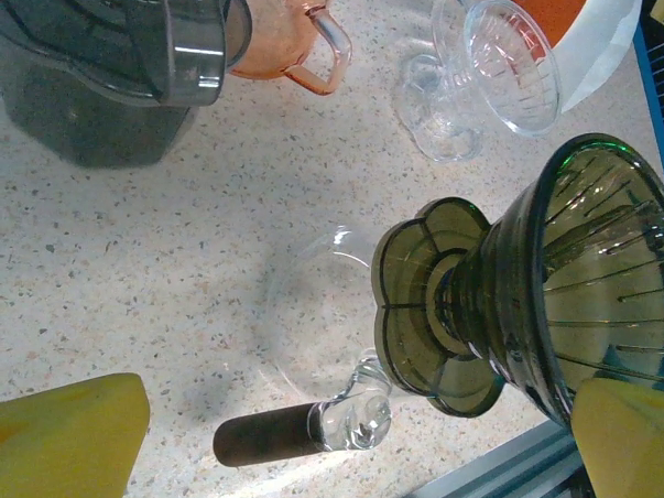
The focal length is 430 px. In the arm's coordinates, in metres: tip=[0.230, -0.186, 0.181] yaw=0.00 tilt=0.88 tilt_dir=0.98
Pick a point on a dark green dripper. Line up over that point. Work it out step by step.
Dark green dripper: at (573, 278)
Spot straight below the gripper: (184, 364)
Offset right in the picture ≈ 0.122 m
Offset up in the picture ≈ 0.040 m
Picture right, in the arm's axes = (cos(yaw), sin(yaw)) = (cos(0.00), sin(0.00)) = (1.000, 0.000)
Picture up, in the arm's axes = (-sin(yaw), cos(yaw)) = (0.000, 1.000)
Move = offset right * picture right + offset up * picture up = 0.122 * (1.000, 0.000) + 0.040 * (0.000, 1.000) = (0.122, 0.040) m
Target = tip + move = (0.230, -0.186) + (0.122, 0.040) = (0.352, -0.146) m
Distance to move = sqrt(0.122^2 + 0.040^2) = 0.128 m
Lined up to begin with (within 0.02 m)? 0.128 >= 0.02, so no
